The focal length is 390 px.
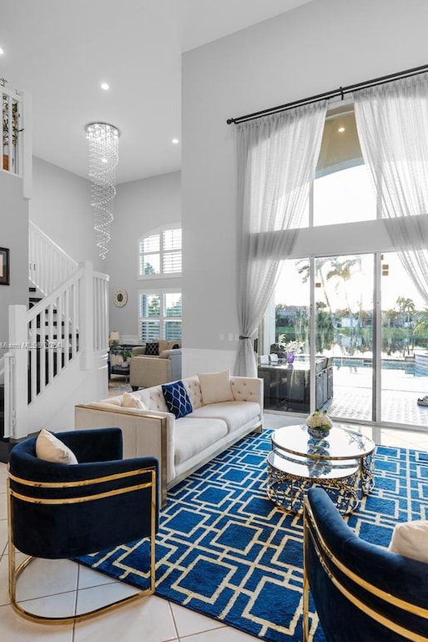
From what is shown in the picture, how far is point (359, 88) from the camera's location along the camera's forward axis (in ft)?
16.6

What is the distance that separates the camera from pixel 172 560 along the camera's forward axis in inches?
88.1

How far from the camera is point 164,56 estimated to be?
20.8ft

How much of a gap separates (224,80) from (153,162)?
13.9ft

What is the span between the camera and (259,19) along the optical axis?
579 centimetres

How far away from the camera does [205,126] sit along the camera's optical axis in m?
6.27

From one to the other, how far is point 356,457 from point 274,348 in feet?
10.7

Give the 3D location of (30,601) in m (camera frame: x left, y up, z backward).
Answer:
(0.94, -1.43, -1.92)

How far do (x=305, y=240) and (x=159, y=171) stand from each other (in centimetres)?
632

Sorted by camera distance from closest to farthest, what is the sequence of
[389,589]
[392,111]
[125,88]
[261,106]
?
[389,589] → [392,111] → [261,106] → [125,88]

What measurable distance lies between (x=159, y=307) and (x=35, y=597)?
28.7 ft

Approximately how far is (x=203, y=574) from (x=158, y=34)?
264 inches

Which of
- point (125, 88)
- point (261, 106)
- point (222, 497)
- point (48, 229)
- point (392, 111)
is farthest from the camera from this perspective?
point (48, 229)

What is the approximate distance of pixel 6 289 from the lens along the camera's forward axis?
5.29 metres

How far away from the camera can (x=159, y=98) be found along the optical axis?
7411 millimetres

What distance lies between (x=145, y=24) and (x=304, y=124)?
2.59 m

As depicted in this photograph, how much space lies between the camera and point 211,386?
4.73 m

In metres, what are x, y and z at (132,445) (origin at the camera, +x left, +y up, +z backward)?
(0.64, -0.98, -3.00)

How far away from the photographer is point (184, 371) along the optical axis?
631 centimetres

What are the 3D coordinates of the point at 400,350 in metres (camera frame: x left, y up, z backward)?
(-2.45, -0.39, -5.06)

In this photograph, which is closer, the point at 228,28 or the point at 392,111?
the point at 392,111

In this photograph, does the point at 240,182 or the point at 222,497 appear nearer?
the point at 222,497

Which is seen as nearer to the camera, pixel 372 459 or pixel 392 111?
pixel 372 459
